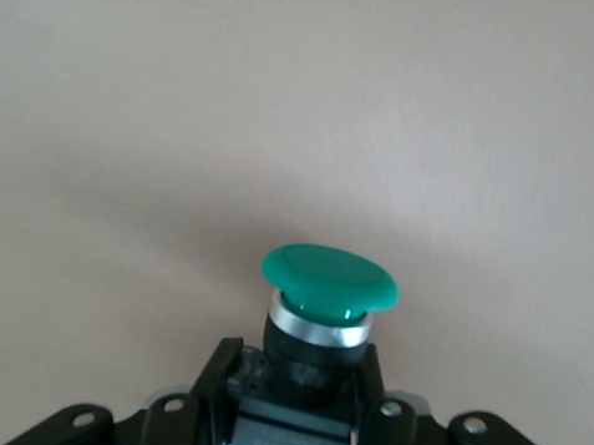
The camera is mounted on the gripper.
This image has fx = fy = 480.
1. How far away from the viewer does the button seen at (330, 279) sit?
14.0cm
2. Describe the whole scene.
A green push button with a rounded cap sits in a black holder at the bottom of the view, with black arms spreading out to both sides. Behind it is a plain beige surface with a soft, blurry shadow. Nothing else stands out in the scene.
3. Let me check the distance from the button seen at (330, 279) to point (522, 277).
16.8cm
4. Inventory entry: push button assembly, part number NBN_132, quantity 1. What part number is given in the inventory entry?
The part number is NBN_132.
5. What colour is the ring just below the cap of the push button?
The ring is silver.
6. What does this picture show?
It shows a green mushroom-shaped push button with a silver ring, held in a black mount in front of a plain pale surface.
